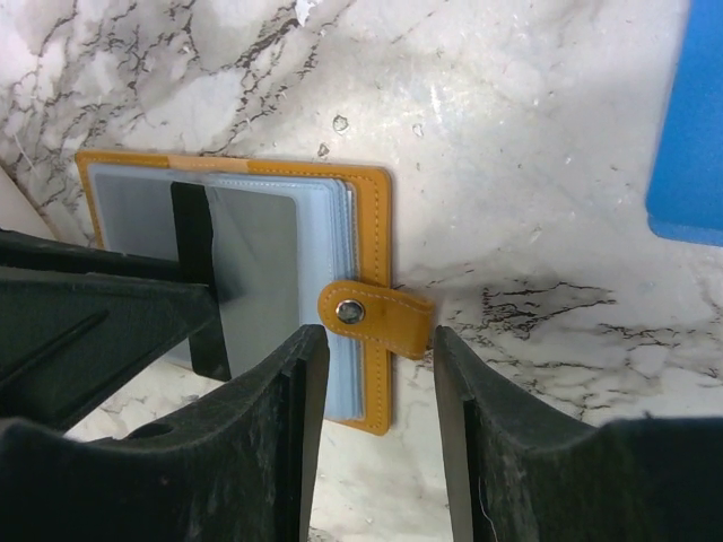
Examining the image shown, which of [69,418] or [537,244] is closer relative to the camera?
[537,244]

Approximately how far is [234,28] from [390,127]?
0.227 ft

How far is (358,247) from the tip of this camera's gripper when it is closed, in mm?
36

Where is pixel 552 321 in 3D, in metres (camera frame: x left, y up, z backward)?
(-0.059, -0.015, -0.147)

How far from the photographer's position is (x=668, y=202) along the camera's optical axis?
4.71 inches

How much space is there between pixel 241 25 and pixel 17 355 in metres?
0.131

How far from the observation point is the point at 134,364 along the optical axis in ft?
0.569

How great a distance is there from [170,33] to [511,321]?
16.5 centimetres

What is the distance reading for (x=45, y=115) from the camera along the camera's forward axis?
248 millimetres

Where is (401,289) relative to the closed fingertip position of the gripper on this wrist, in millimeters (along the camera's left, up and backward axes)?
(-9, 13, -23)

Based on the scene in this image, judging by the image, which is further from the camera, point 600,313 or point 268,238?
point 268,238

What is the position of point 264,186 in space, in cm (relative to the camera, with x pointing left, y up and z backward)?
(3.4, 3.0, -17.7)

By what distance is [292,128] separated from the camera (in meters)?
0.175

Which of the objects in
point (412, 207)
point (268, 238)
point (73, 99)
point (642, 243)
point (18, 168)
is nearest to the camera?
point (642, 243)

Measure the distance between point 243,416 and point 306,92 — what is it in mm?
120

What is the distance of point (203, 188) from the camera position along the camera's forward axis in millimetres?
192

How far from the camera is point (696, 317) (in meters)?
0.125

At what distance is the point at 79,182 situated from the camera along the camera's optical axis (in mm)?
251

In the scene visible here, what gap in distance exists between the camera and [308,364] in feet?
0.395

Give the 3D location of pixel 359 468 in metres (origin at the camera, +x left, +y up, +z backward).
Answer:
(0.000, -0.085, -0.211)

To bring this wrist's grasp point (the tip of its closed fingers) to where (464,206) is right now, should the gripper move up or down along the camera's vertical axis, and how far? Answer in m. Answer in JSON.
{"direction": "up", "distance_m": 0.040}

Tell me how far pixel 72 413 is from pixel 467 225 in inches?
5.64

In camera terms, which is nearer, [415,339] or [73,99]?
[415,339]

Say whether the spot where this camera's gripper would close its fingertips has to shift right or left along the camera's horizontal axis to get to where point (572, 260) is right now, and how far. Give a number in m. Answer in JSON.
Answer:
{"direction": "right", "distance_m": 0.056}

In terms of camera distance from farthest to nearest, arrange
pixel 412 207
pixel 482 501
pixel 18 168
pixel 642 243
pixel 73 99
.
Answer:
1. pixel 18 168
2. pixel 73 99
3. pixel 412 207
4. pixel 642 243
5. pixel 482 501

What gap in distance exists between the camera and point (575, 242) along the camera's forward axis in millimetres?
136

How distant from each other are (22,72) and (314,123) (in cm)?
17.3
